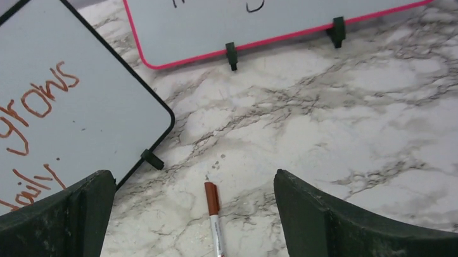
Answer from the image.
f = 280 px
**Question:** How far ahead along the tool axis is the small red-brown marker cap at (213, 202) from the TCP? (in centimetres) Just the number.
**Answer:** 7.5

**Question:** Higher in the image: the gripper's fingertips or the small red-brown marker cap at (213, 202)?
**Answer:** the gripper's fingertips

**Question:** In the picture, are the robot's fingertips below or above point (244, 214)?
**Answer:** above

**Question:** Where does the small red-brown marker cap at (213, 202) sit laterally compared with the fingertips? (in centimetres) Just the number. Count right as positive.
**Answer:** +1.8

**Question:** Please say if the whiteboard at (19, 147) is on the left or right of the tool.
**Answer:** left

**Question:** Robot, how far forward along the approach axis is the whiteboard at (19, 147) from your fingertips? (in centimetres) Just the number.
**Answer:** 10.1

